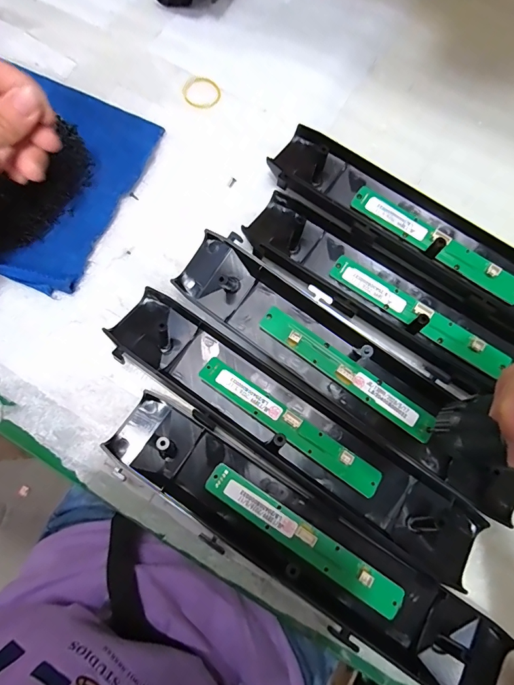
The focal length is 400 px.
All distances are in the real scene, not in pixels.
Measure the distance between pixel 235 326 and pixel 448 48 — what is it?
0.308 metres

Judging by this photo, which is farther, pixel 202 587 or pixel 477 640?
pixel 202 587

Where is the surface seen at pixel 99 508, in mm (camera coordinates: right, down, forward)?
(-180, 190, 455)

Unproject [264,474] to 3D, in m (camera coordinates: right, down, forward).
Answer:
(0.005, 0.089, 0.269)

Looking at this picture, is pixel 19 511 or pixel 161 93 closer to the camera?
pixel 161 93

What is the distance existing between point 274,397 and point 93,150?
0.808 ft

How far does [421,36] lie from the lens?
1.127ft

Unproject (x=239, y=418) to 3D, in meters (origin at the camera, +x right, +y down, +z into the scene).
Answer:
(-0.012, 0.053, 0.275)

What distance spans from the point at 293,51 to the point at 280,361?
268 mm

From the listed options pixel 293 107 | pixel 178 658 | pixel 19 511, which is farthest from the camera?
pixel 19 511

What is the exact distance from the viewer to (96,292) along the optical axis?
303mm

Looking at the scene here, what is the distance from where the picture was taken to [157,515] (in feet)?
0.887

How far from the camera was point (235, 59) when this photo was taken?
0.342 meters

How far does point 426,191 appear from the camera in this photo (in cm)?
31.4

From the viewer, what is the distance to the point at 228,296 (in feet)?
0.948

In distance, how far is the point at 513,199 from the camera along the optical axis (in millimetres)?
308

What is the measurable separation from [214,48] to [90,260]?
0.710ft

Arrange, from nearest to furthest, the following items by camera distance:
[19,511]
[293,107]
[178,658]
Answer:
[178,658], [293,107], [19,511]

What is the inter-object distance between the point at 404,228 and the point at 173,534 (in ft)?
0.897

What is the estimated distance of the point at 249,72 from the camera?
1.104ft

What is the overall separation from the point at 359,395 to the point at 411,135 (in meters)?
0.220

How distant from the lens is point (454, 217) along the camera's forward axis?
1.001 ft
